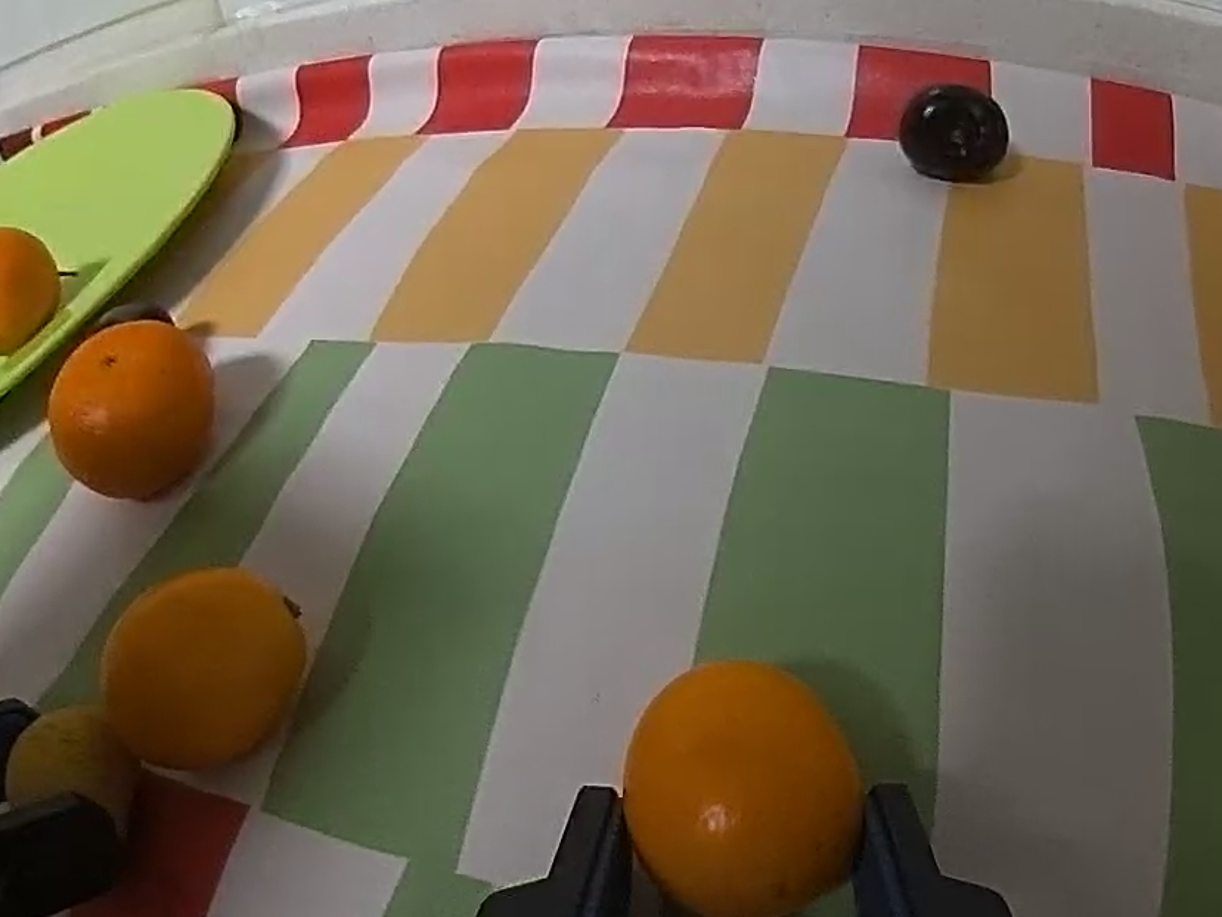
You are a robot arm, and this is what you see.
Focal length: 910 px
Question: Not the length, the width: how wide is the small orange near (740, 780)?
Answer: 29mm.

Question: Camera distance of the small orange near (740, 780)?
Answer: 104mm.

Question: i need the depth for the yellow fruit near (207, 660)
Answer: 123mm.

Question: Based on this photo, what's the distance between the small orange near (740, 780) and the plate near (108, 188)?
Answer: 335mm.

